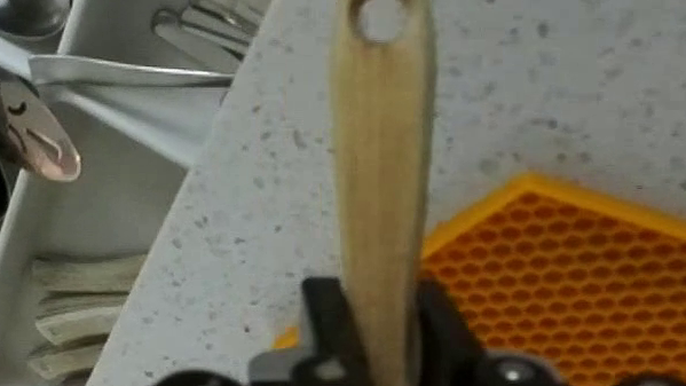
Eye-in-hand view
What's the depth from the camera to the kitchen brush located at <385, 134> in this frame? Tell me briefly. 15.1 cm.
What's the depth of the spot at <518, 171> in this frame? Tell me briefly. 22.6 cm.
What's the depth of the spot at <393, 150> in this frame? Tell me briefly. 15.2 cm.
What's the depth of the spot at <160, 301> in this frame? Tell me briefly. 26.7 cm.
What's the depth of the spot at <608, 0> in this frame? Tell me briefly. 20.3 cm.
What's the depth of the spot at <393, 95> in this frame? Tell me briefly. 15.0 cm.
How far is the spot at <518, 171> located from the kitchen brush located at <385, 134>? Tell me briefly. About 8.3 cm, straight-line.
